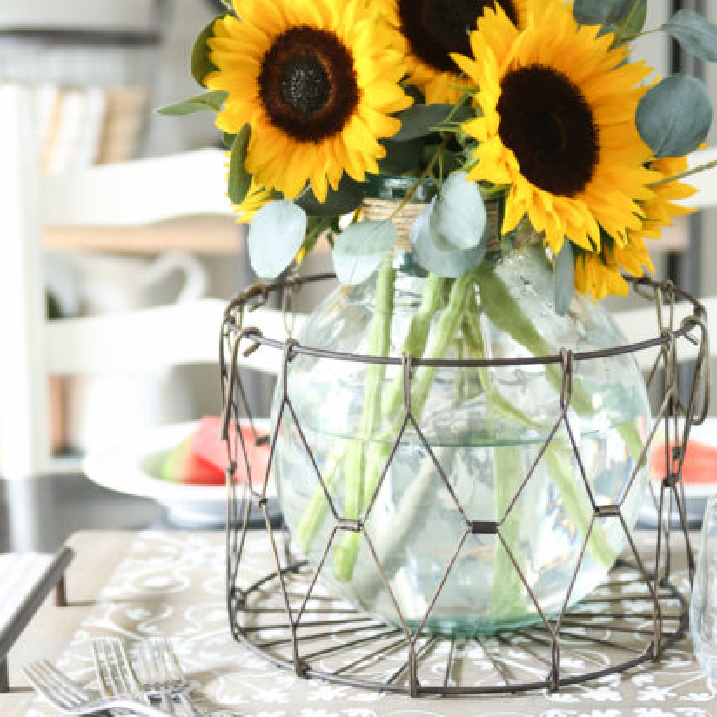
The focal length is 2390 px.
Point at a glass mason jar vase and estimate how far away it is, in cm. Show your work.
Pixel: (460, 446)
Edge pixels: (422, 627), (502, 254)
Size in pixels = √((502 - 422)² + (627 - 254)²) = 381 px
Actual size ≈ 22.7 cm
Distance = focal length · actual size / size in pixels = 2390 · 22.7 / 381 = 142.4 cm
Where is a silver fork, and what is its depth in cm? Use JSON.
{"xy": [134, 709], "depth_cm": 137.4}
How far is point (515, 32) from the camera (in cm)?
134.0
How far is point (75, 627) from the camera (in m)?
1.55
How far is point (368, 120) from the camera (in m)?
1.34
